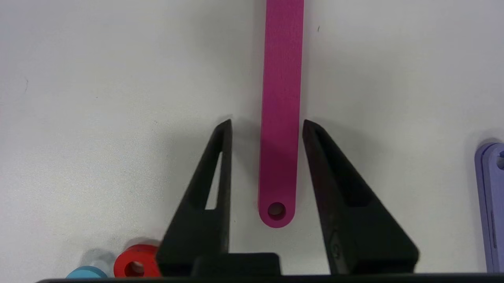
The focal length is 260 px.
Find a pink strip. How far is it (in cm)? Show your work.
Pixel: (288, 124)
Edges: (262, 112), (299, 114)
Size in pixels = sqrt((299 - 262)^2 + (114 - 112)^2) = 37 px
Real size ≈ 1.7 cm
Distance = focal length * real size / size in pixels = 260 * 1.7 / 37 = 11.9 cm
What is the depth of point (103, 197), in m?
0.135
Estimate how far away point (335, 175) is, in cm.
9.1
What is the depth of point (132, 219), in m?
0.135
